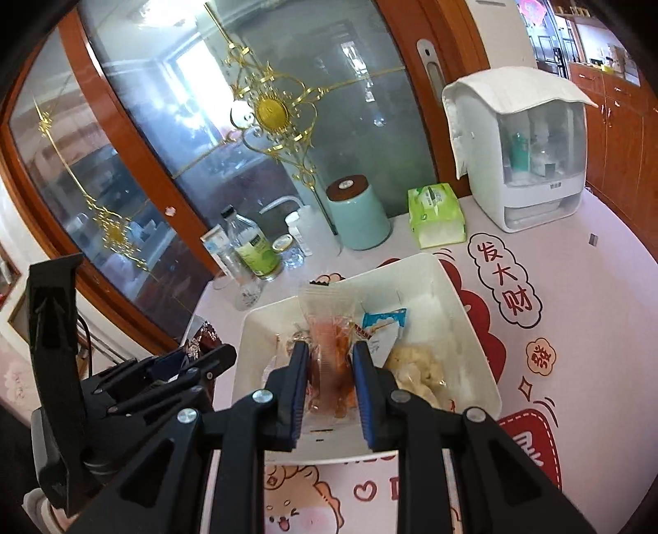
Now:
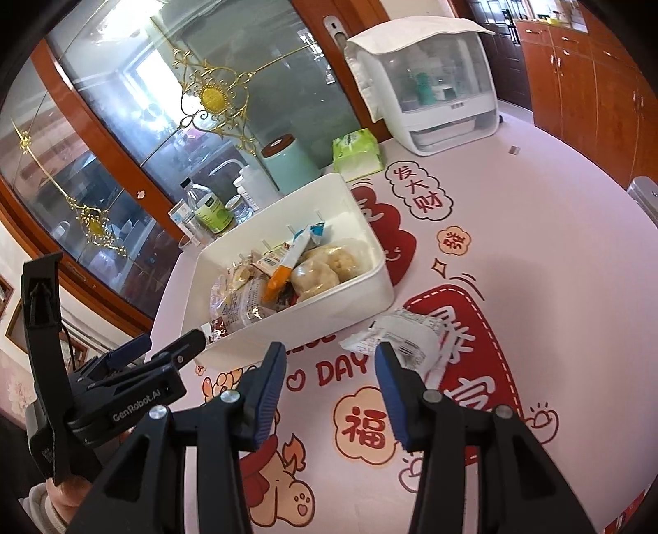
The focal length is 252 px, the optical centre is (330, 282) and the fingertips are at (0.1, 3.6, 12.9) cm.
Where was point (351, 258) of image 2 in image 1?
[442, 369]
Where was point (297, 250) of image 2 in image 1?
[383, 352]
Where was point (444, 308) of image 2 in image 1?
[524, 434]
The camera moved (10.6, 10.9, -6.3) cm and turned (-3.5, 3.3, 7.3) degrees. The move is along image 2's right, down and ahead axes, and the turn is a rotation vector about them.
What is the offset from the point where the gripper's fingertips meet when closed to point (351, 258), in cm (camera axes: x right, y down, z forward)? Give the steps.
Same point in image 1: (442, 369)
Lens distortion: too large to triangulate
Estimated depth ≈ 35.6 cm
Right of the camera = (x − centre x) × depth / focal length = (351 − 330) × 35.6 / 252 = 3.0 cm
Down from the camera = (y − centre y) × depth / focal length = (258 − 282) × 35.6 / 252 = -3.4 cm
Offset = (right, down, depth) − fingertips = (3.0, -3.4, 35.6) − (0.1, 3.6, 12.9) = (2.9, -7.0, 22.7) cm
Is that point where the fingertips would close? no
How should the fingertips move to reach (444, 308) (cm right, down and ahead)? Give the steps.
Same point in image 1: (524, 434)
Lens distortion: too large to triangulate
Estimated depth ≈ 27.7 cm
Right of the camera ≈ 13.7 cm
Down from the camera ≈ 3.1 cm
Offset = (right, down, depth) − fingertips = (13.7, 3.1, 27.7) − (0.1, 3.6, 12.9) = (13.6, -0.5, 14.8) cm
Is that point where the fingertips would close? no
